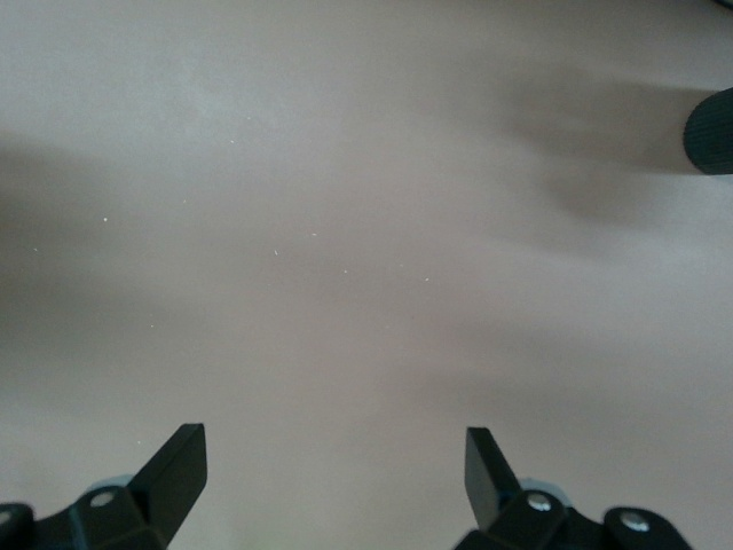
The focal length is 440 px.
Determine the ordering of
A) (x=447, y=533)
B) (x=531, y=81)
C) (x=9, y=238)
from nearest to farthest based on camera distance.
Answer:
1. (x=531, y=81)
2. (x=9, y=238)
3. (x=447, y=533)

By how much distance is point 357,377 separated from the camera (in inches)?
22.86

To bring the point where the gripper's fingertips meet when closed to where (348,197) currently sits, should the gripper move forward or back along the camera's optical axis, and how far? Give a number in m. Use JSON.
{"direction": "forward", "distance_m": 0.376}

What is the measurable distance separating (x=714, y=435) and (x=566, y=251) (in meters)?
0.325

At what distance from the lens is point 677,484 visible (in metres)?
0.595

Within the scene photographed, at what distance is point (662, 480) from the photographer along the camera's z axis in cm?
59.4

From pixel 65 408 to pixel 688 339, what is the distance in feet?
2.719

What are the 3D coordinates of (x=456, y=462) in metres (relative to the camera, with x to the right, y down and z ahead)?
(0.118, 0.252, 0.598)

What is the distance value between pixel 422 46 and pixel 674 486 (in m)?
0.659

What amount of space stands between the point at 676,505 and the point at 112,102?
0.897 meters

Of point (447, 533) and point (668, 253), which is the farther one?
point (447, 533)

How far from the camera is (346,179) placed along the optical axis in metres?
0.535

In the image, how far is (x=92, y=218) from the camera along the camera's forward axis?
55.1 cm

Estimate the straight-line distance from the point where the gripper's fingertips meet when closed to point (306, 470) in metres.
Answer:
0.495

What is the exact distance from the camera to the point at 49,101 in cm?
52.7

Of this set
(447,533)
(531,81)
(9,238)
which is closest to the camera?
(531,81)

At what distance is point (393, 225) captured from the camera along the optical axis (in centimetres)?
54.4

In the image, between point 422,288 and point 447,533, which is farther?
point 447,533

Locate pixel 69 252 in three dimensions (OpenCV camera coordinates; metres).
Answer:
(-0.383, -0.031, 0.560)

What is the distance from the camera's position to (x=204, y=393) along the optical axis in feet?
1.938

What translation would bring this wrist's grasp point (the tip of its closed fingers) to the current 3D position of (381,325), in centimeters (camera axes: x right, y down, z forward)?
(2.7, 0.3, 40.3)

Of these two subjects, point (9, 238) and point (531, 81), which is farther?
point (9, 238)

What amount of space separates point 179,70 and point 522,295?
0.495 metres

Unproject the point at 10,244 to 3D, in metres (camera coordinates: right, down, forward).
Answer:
(-0.457, -0.041, 0.560)

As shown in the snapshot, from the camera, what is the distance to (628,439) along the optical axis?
0.585 m

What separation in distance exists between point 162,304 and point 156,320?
2.4 centimetres

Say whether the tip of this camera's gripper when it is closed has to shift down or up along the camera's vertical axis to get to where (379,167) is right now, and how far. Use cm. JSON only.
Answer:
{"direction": "up", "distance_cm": 19.0}
